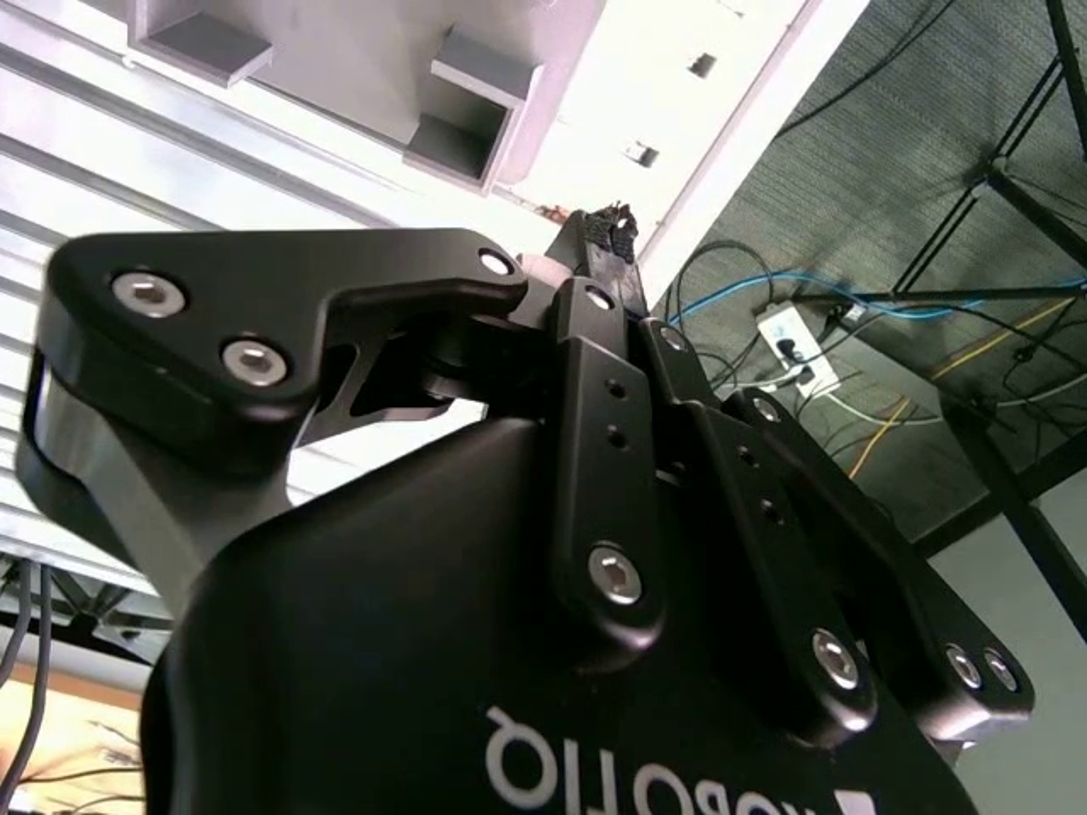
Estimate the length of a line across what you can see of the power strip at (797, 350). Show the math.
True size ≈ 7.8 cm
Endpoints: (781, 361), (816, 338)
Size in the image = √((816 - 781)² + (361 - 338)²) = 42 px
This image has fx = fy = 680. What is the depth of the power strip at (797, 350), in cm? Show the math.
Depth = focal length · true size / size in the image = 680 · 7.8 / 42 = 126.3 cm
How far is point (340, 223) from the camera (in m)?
0.30
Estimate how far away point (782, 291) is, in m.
1.25
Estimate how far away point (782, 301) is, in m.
1.27
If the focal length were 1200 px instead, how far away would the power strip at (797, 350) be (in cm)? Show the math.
Depth = focal length · true size / size in the image = 1200 · 7.8 / 42 = 222.9 cm
